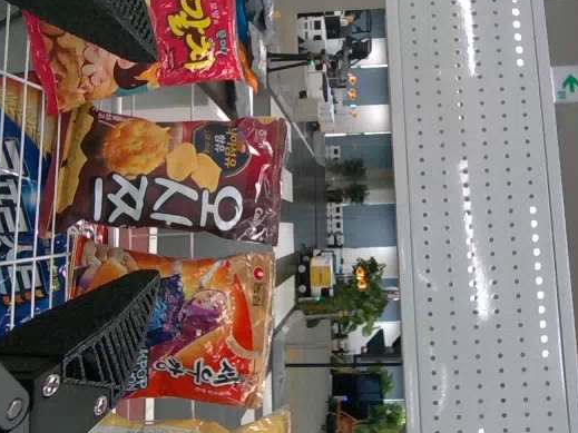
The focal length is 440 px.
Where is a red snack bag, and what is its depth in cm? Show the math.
Location: (133, 171)
Edge pixels: (50, 169), (279, 185)
Size in the image = sqrt((279 - 50)^2 + (185 - 169)^2) = 230 px
True size ≈ 24.1 cm
Depth = focal length * true size / size in the image = 440 * 24.1 / 230 = 46.1 cm
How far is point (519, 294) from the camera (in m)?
0.48
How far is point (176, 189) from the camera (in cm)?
46.8
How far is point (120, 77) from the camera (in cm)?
44.9
